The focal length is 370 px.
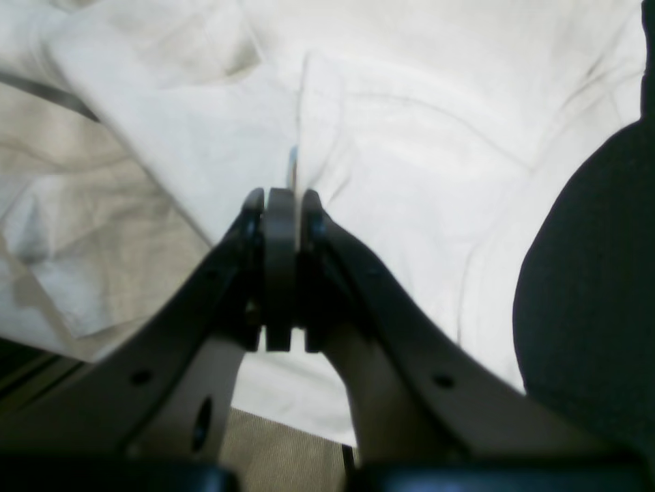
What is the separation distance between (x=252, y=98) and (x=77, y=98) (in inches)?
3.51

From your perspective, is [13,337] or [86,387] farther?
[13,337]

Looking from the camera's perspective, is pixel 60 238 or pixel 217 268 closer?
pixel 217 268

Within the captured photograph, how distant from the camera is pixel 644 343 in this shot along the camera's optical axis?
0.688 feet

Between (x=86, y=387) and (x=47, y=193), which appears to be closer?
(x=86, y=387)

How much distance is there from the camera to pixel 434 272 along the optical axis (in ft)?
0.612

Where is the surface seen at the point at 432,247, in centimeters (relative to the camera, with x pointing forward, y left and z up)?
(18.6, -5.0, -0.1)

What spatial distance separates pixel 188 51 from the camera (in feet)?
0.515

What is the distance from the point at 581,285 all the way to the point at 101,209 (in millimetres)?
240

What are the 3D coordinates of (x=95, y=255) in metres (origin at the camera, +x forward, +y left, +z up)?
(0.171, 0.113, -0.005)

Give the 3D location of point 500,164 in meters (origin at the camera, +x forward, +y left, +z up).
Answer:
(0.187, -0.082, 0.039)

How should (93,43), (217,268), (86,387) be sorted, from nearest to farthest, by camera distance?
1. (86,387)
2. (217,268)
3. (93,43)

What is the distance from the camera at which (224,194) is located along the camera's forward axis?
15.6cm

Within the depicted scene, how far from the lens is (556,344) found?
8.11 inches

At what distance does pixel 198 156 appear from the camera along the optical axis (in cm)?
15.3

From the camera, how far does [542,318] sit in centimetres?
20.3

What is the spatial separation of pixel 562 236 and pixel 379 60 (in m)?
0.125

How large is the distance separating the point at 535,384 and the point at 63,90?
0.922ft

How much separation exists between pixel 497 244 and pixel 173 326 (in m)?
0.168

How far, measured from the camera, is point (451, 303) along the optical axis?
0.621 feet

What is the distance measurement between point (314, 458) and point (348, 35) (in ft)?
3.591

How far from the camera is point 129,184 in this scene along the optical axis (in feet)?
0.547

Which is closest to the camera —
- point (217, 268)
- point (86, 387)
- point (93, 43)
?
point (86, 387)
